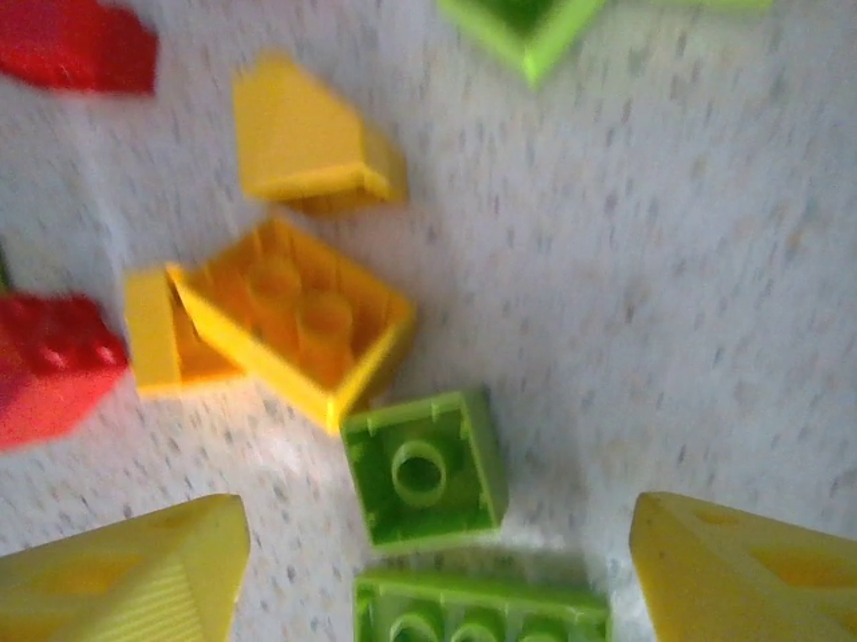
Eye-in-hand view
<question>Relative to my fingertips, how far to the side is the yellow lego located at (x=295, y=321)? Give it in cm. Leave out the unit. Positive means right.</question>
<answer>-3.3</answer>
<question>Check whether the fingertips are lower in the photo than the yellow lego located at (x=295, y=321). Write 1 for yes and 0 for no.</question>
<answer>1</answer>
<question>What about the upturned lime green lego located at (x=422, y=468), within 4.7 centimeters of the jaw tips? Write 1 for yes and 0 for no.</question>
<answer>1</answer>
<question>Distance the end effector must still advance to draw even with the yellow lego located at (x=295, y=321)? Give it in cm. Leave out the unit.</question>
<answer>4.1</answer>
